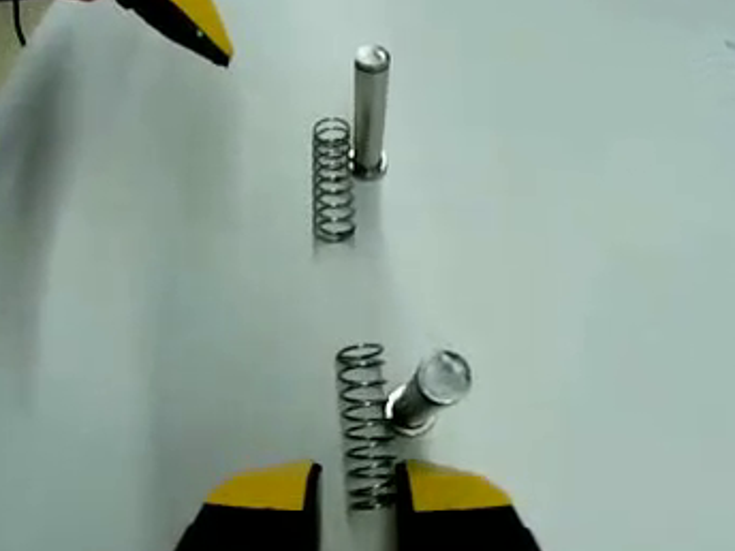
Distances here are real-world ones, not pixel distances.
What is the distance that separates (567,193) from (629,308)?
57 mm

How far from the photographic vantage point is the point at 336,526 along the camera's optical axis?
0.409 ft

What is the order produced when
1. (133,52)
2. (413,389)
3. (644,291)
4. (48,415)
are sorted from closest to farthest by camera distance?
(413,389)
(48,415)
(644,291)
(133,52)

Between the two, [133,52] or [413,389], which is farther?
[133,52]

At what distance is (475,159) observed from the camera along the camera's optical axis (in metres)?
0.186

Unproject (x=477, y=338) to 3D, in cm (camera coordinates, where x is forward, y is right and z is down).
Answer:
(15.2, 3.8, 2.2)

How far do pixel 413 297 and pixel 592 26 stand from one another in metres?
0.239

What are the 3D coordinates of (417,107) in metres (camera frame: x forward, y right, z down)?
(0.198, 0.023, -0.077)

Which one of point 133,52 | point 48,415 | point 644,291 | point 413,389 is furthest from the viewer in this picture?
point 133,52

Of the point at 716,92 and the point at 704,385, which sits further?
the point at 716,92

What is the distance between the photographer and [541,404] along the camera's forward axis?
0.468 feet

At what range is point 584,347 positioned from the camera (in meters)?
0.152

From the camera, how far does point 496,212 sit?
175mm

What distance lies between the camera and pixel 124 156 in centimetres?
18.0

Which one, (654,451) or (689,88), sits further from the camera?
(689,88)

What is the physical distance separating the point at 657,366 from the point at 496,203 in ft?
0.308

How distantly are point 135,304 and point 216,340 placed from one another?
0.036 meters

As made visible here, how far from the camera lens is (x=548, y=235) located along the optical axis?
0.171 metres

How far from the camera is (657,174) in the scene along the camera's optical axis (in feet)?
0.623

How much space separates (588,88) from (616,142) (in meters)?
0.039

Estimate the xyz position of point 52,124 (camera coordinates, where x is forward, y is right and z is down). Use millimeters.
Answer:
(190, -170, -79)

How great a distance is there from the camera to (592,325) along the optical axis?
156 mm
